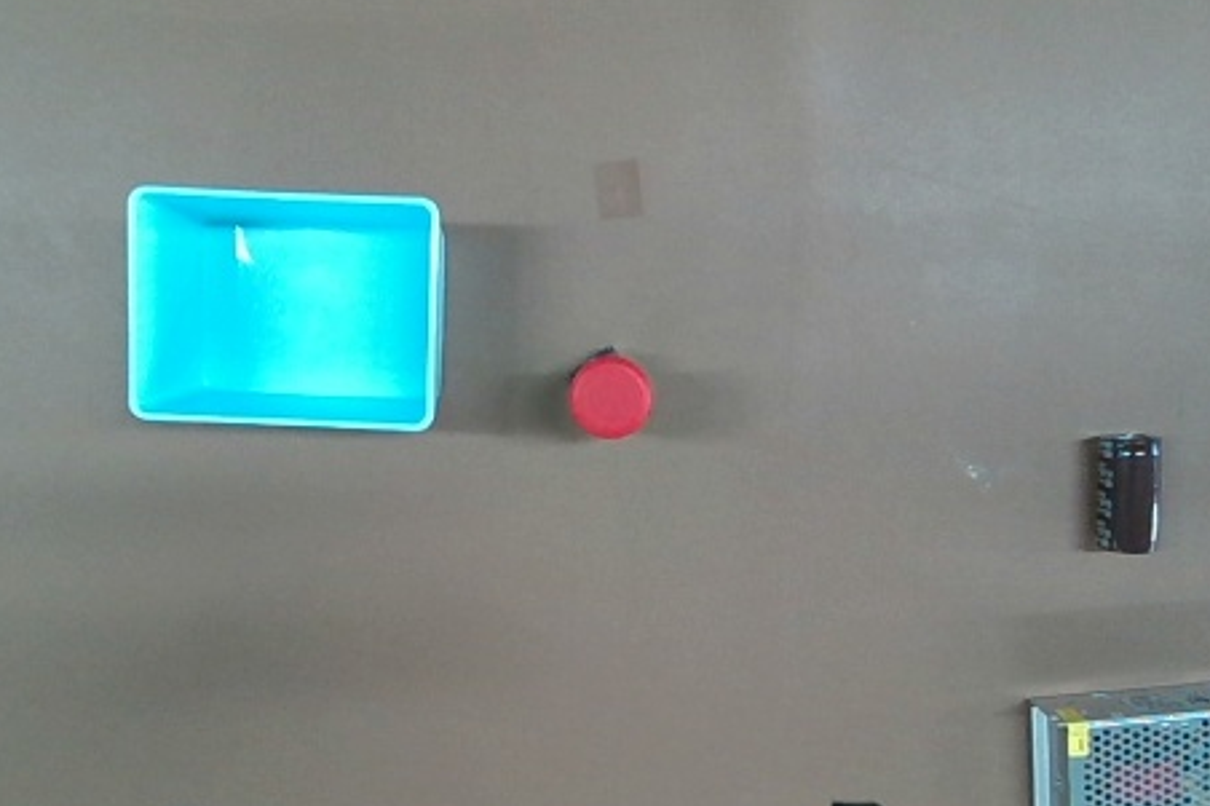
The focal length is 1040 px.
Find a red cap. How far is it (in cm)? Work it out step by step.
Location: (614, 386)
Endpoints: (611, 352), (611, 437)
Size in pixels = 437 − 352 = 85 px
Real size ≈ 4.0 cm
Depth = focal length × real size ÷ size in pixels = 1040 × 4.0 ÷ 85 = 48.9 cm
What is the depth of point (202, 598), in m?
0.568
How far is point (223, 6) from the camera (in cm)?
53.4
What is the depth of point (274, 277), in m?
0.549
